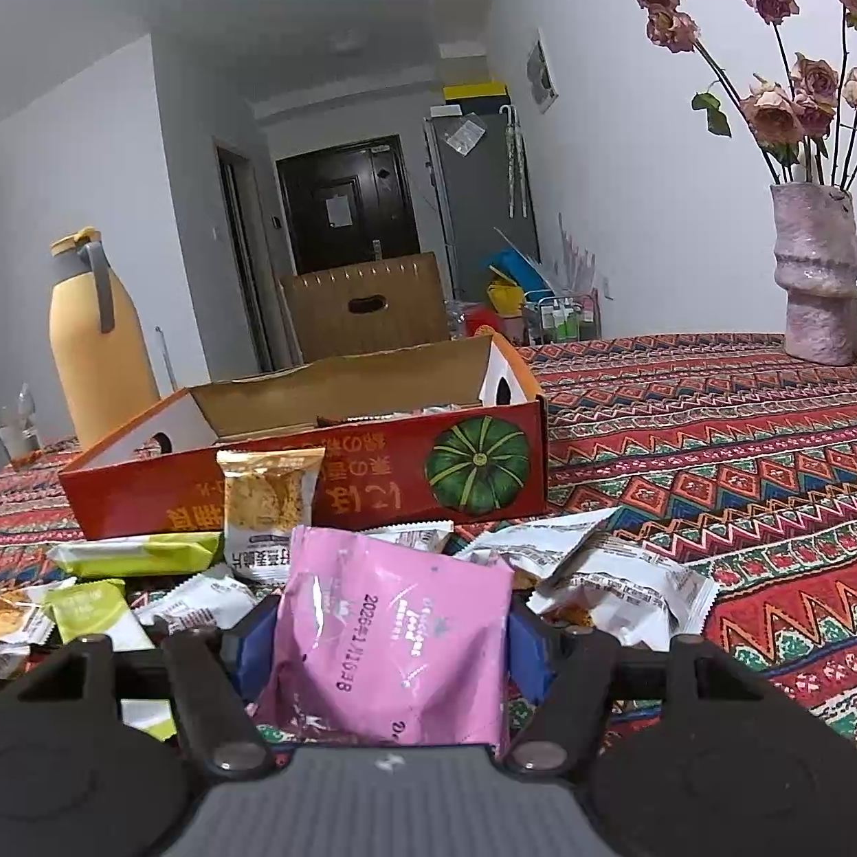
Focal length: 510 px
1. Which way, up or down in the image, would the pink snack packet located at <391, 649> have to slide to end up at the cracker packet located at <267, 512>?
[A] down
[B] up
[B] up
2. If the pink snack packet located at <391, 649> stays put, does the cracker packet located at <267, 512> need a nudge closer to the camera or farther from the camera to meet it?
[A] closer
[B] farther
[A] closer
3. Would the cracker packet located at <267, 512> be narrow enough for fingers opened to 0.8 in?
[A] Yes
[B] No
[B] No
